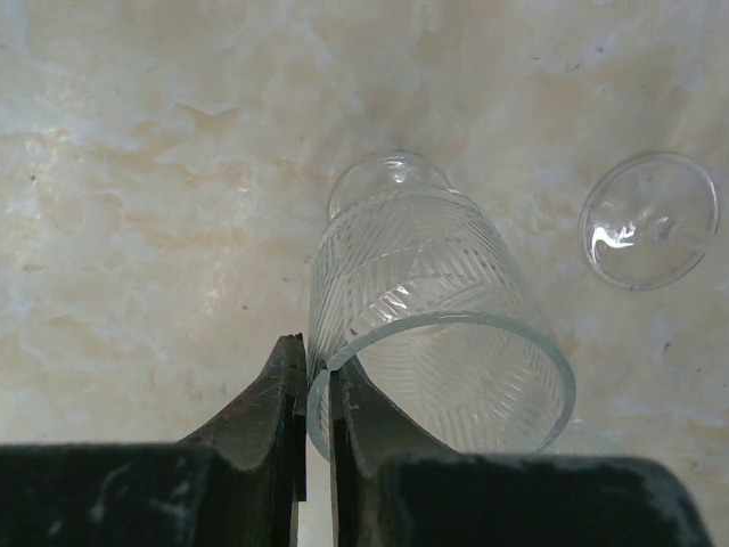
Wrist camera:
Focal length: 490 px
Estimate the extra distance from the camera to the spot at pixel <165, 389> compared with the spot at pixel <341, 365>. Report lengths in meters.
0.146 m.
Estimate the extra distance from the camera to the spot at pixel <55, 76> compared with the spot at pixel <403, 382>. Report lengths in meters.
0.037 m.
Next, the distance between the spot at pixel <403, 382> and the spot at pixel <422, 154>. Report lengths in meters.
0.113 m.
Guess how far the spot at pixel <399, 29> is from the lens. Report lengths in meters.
0.219 m.
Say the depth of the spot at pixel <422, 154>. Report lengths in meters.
0.236 m.
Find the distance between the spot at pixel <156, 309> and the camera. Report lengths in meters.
0.246 m.
